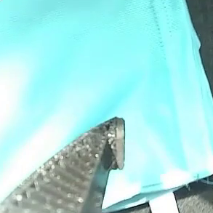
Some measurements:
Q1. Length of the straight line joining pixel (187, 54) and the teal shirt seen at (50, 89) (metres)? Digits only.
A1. 0.088

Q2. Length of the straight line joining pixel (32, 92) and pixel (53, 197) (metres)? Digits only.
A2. 0.125

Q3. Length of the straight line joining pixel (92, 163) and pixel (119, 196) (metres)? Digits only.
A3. 0.100

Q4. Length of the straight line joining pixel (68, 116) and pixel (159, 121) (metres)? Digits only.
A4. 0.056

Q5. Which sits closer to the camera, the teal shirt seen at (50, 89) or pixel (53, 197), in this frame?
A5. pixel (53, 197)

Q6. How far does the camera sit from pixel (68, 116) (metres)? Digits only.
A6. 0.207

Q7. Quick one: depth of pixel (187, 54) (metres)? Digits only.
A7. 0.199

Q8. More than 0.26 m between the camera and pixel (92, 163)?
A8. No.

